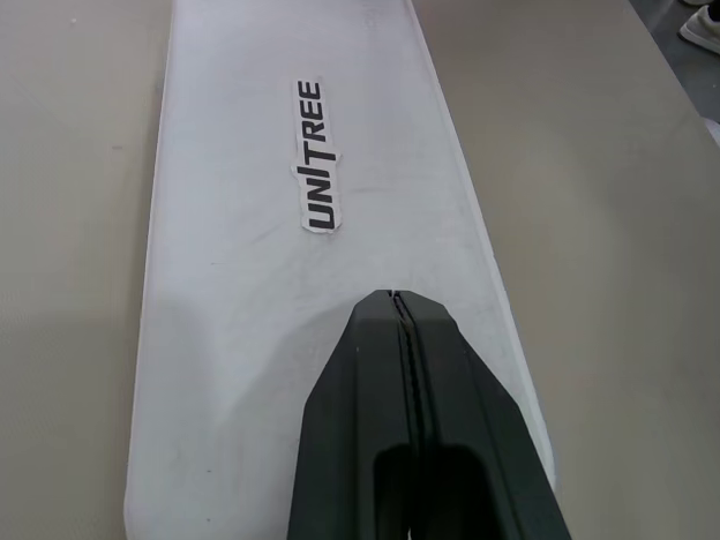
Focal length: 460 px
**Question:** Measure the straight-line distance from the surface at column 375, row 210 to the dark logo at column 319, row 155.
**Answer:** 2.2 cm.

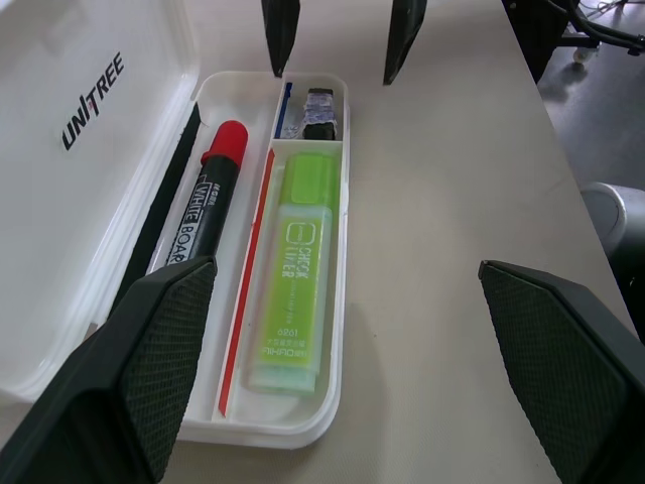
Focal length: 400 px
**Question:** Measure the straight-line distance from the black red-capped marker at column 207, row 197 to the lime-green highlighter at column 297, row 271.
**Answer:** 5.7 cm.

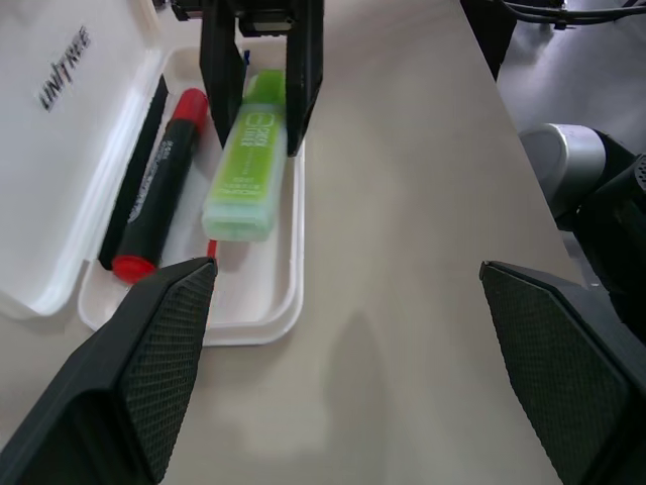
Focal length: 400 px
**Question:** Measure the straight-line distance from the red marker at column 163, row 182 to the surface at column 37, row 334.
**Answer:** 7.9 cm.

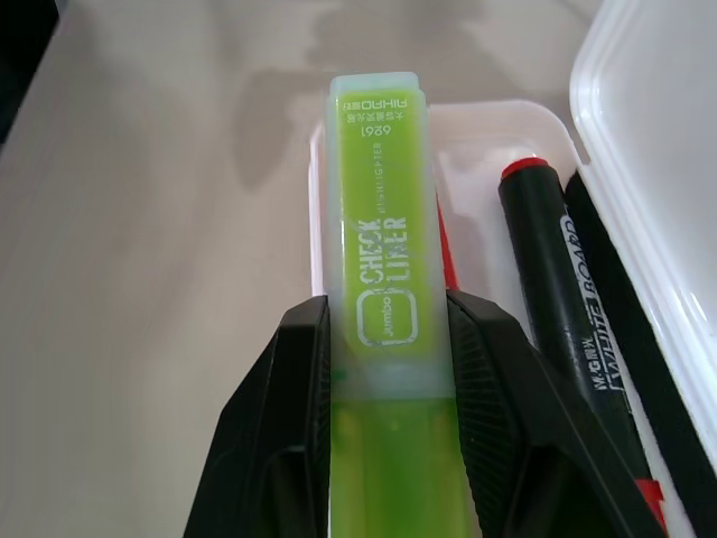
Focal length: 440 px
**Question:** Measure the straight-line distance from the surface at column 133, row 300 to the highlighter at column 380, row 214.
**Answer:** 8.6 cm.

